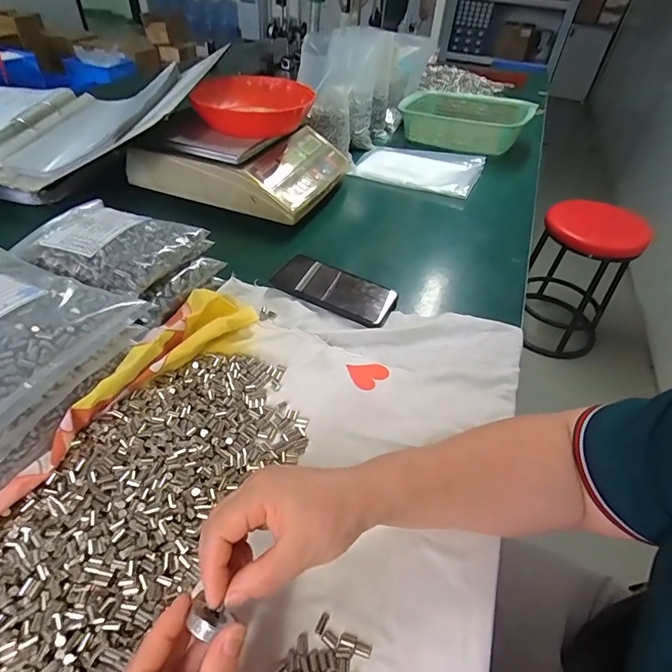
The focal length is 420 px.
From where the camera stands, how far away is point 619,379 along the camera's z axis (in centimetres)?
153.0

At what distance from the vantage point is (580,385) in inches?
60.16

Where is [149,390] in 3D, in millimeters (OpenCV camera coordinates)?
(-186, 55, 415)

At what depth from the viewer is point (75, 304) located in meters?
0.378

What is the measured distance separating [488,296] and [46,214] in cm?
74.7

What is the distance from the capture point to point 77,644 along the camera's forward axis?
0.267 meters

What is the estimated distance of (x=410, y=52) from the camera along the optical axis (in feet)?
3.404

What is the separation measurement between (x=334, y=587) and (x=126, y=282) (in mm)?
340

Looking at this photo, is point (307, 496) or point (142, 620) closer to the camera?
point (307, 496)

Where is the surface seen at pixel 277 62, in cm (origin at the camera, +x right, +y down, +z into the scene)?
(-20.1, -93.9, 142.8)

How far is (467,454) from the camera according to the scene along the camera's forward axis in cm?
32.1

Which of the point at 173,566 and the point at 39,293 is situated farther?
the point at 39,293

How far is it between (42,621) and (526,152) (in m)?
1.098

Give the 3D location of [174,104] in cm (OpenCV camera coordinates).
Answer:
(-25.6, -36.6, 65.6)

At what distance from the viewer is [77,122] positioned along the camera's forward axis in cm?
76.8

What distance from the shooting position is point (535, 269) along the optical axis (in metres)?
1.693

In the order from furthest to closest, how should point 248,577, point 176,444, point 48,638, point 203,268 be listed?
point 203,268 > point 176,444 > point 48,638 > point 248,577

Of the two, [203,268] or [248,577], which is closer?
[248,577]

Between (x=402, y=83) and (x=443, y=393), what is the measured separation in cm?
94.9

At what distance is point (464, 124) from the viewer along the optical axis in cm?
91.0

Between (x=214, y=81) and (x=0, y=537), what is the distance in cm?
73.1

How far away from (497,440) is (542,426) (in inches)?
1.67

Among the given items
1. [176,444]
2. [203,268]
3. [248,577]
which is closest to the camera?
[248,577]
